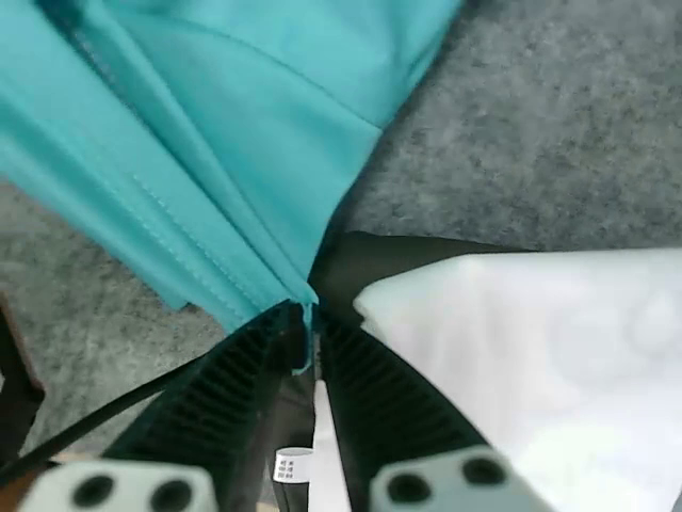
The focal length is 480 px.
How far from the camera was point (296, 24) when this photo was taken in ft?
0.461

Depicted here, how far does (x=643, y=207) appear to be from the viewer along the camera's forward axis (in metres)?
0.180

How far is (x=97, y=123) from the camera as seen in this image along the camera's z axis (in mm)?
139

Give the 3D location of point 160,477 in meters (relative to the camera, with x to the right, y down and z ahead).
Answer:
(-0.026, 0.034, 0.073)

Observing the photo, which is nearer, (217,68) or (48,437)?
(217,68)

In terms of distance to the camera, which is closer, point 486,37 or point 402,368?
point 402,368

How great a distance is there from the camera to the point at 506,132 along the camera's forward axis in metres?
0.163

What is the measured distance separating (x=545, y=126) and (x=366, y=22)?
70 mm

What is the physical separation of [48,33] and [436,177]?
123 mm

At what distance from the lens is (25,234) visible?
15.8 centimetres

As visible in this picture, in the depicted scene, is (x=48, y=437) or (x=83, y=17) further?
(x=48, y=437)

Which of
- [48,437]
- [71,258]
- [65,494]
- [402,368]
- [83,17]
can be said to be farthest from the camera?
[48,437]

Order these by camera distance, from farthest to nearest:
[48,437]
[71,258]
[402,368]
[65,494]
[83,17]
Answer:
1. [48,437]
2. [71,258]
3. [83,17]
4. [402,368]
5. [65,494]

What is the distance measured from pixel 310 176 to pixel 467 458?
98mm

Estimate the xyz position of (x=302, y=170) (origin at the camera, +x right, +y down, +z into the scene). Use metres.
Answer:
(-0.010, -0.025, 0.153)

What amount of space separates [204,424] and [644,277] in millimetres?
139

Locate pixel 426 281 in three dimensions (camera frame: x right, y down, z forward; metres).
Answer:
(0.027, 0.009, 0.142)

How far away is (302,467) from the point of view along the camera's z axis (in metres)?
0.177

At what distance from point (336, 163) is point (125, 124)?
0.063 m

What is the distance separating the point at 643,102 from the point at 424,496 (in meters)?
0.154

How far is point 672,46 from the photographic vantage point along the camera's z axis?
6.13 inches

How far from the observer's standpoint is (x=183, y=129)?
0.478ft

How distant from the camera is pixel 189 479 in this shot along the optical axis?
7.4 centimetres
